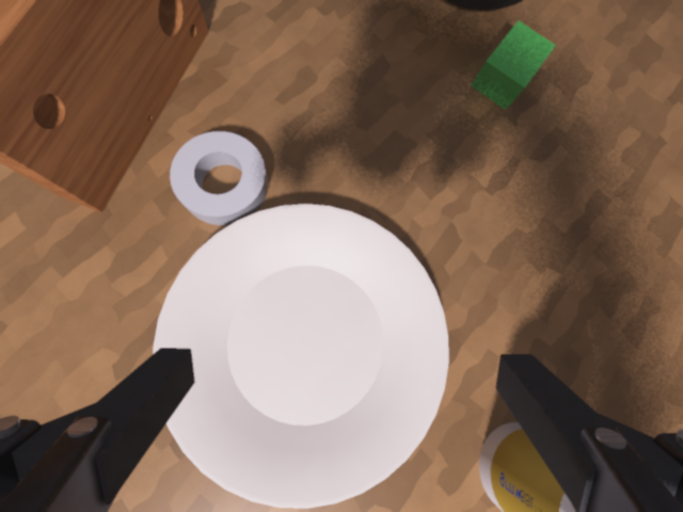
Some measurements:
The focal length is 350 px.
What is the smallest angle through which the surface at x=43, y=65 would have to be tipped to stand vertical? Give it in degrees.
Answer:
0°
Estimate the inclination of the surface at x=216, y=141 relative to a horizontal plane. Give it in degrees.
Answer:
0°
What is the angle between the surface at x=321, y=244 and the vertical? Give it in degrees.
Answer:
67°
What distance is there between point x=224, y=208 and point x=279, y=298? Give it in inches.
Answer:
3 in
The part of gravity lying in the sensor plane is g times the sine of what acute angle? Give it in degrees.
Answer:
14°
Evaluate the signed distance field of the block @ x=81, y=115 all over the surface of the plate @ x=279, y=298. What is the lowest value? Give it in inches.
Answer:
3 in
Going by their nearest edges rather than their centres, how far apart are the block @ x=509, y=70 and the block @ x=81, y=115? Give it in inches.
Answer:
9 in
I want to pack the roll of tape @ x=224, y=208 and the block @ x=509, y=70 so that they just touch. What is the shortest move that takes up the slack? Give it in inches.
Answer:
7 in
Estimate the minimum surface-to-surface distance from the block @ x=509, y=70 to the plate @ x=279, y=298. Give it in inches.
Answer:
6 in
